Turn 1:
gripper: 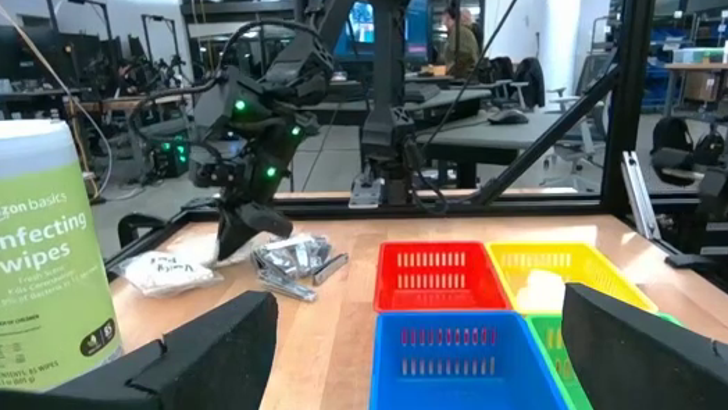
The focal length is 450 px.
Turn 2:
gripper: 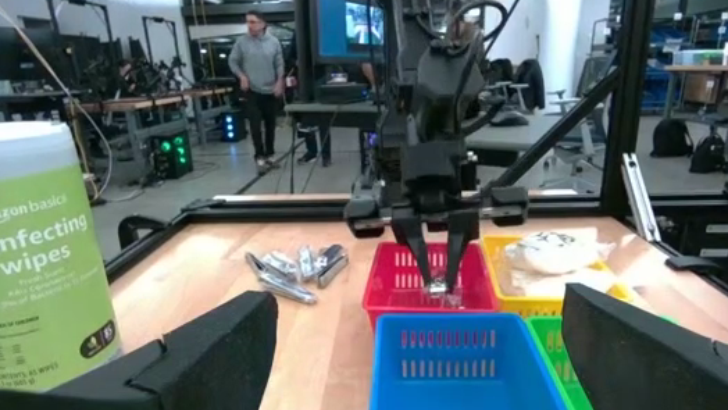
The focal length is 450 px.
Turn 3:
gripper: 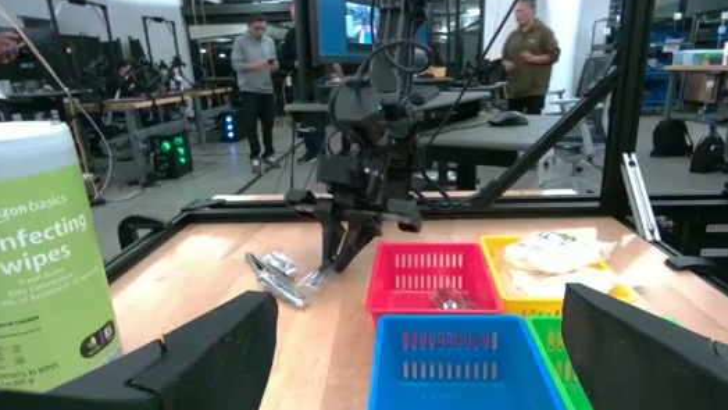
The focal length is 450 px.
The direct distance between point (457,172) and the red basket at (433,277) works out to eighty-five centimetres.
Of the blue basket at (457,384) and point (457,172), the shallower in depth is the blue basket at (457,384).
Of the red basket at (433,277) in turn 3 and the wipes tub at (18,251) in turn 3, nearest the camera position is the wipes tub.
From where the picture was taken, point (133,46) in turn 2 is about four hundred fifty-two centimetres away.
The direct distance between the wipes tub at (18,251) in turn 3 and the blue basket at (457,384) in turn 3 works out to thirty-six centimetres.
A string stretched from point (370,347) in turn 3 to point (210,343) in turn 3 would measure thirty-eight centimetres.
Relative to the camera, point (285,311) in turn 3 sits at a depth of fifty-one centimetres.
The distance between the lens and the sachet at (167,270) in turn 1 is fifty-four centimetres.
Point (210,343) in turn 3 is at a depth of seven centimetres.
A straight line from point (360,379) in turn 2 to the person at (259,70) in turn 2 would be four hundred fifty-five centimetres long.
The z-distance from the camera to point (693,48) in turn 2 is four hundred forty-three centimetres.
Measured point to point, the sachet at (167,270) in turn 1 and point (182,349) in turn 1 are fifty-one centimetres apart.
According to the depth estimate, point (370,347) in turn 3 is forty-four centimetres from the camera.
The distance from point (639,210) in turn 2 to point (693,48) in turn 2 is five hundred centimetres.
